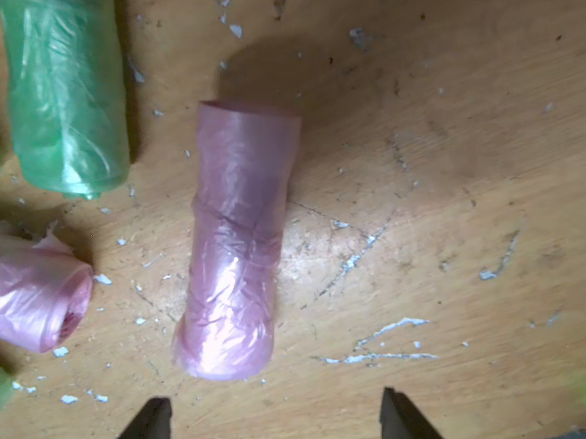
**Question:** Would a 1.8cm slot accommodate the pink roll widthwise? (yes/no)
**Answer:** No.

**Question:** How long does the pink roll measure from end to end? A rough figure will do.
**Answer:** 10cm.

